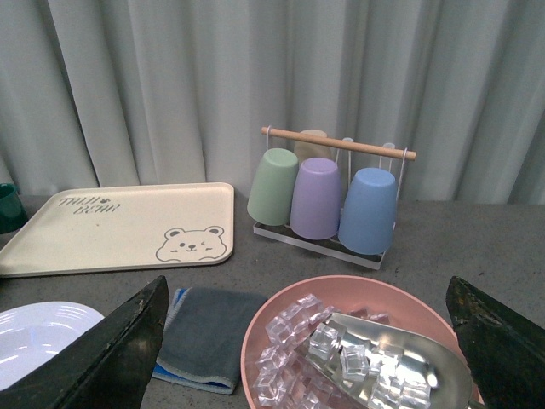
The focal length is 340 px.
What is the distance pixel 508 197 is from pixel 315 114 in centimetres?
46.0

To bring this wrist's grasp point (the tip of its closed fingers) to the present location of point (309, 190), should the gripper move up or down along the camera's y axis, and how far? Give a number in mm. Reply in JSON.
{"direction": "up", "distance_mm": 48}

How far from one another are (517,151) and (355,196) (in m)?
0.431

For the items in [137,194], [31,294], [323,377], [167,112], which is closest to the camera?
[323,377]

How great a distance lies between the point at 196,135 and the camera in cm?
69.5

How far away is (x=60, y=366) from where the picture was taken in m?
0.065

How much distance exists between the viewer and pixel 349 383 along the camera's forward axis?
0.952 ft

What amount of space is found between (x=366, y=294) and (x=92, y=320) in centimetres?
32.9

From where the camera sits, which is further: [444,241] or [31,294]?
[444,241]

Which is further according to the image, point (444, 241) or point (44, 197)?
point (44, 197)

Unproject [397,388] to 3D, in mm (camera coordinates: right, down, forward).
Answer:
(102, 148, 277)

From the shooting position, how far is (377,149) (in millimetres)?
512

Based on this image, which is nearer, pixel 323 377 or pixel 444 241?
pixel 323 377

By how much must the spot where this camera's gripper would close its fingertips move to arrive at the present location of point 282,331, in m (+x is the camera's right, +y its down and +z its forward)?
(0.001, 0.098, 0.231)

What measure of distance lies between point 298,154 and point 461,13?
0.369 metres

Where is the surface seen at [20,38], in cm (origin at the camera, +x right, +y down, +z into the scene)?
(-42.1, -28.4, 56.2)

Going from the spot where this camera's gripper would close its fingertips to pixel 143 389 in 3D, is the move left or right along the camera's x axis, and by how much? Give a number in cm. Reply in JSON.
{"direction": "left", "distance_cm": 4.1}

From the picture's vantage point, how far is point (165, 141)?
2.242 ft

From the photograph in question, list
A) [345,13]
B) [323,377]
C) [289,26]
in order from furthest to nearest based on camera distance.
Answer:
[289,26] > [345,13] > [323,377]

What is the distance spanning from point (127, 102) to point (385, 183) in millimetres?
511

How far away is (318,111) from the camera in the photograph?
654mm

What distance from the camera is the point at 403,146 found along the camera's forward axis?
2.261ft

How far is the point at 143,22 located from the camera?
0.551 m

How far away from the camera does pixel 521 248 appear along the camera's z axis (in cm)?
58.5

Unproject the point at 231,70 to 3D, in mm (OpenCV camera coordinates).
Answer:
(-75, -249, 609)

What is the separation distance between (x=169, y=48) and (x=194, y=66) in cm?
5.5

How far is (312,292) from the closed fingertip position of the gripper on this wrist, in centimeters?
27.3
